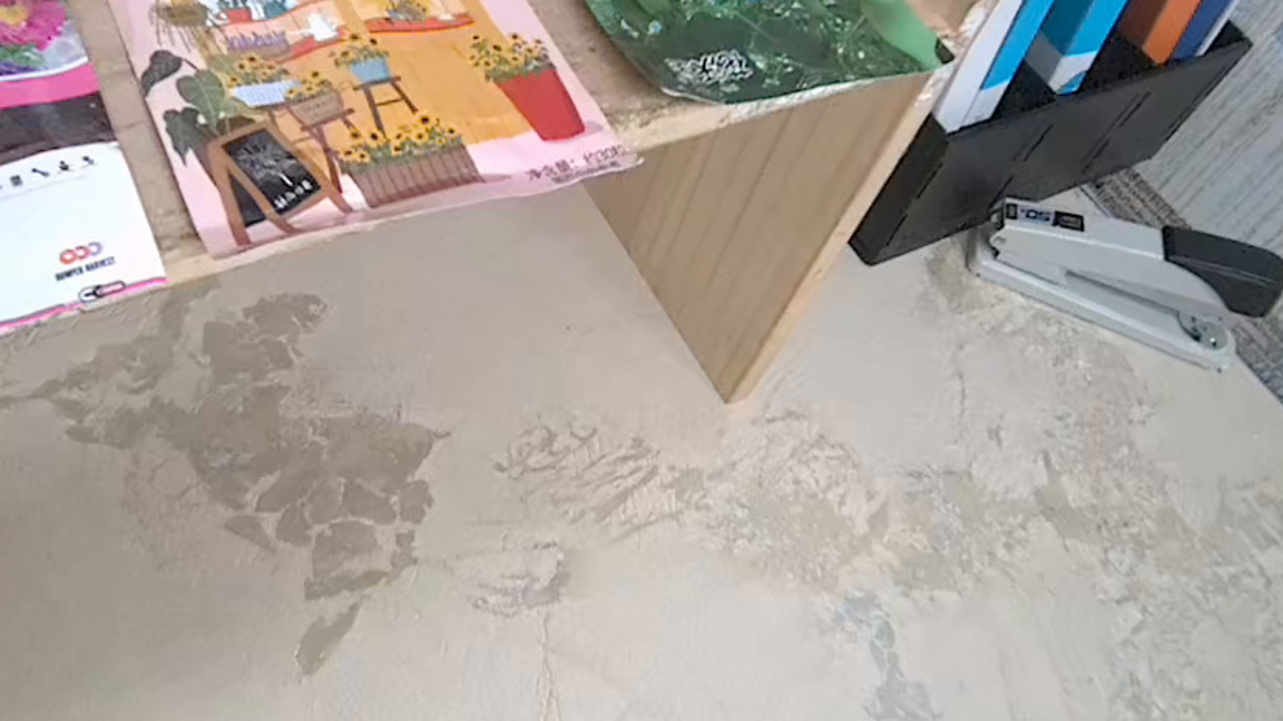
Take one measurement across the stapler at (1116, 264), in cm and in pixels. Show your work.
True size: about 14.5 cm
Opposite edges: (991, 219), (1257, 316)
Size in the image = sqrt((1257 - 991)^2 + (316 - 219)^2) = 283 px
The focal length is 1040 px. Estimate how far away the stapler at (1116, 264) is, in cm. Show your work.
Depth = focal length * true size / size in the image = 1040 * 14.5 / 283 = 53.3 cm
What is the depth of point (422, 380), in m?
0.485
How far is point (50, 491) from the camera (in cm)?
42.6
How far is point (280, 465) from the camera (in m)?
0.449
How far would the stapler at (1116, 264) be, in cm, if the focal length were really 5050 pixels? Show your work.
Depth = focal length * true size / size in the image = 5050 * 14.5 / 283 = 258.7 cm
